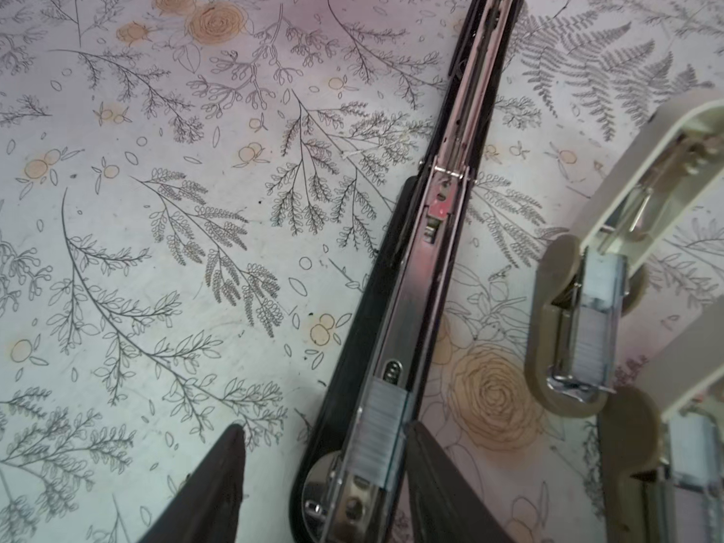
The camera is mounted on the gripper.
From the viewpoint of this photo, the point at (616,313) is 0.14m away.
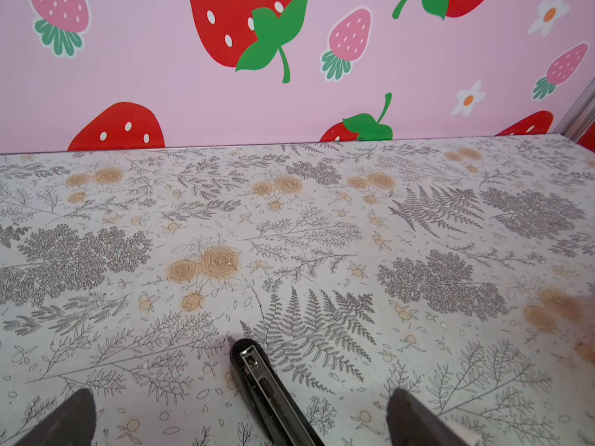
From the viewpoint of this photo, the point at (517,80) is 0.66m away.
